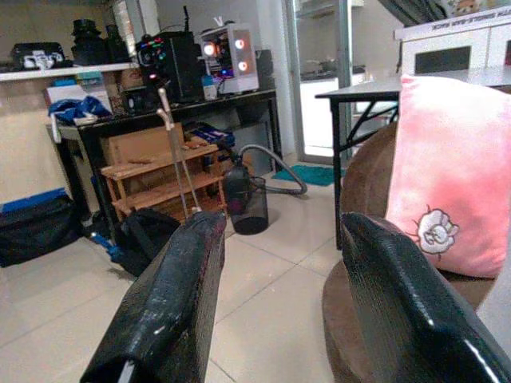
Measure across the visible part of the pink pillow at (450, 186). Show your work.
True span: about 36.1 cm
Opposite edges: (441, 269), (463, 82)
Span in pixels = sqrt((463 - 441)^2 + (269 - 82)^2) = 188 px
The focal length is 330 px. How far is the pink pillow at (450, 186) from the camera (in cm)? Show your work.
Distance = focal length * true span / span in pixels = 330 * 36.1 / 188 = 63.4 cm
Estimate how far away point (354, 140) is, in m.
1.36
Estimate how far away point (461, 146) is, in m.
0.59
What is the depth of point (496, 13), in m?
1.25
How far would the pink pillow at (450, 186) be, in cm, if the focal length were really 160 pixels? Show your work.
Distance = focal length * true span / span in pixels = 160 * 36.1 / 188 = 30.7 cm
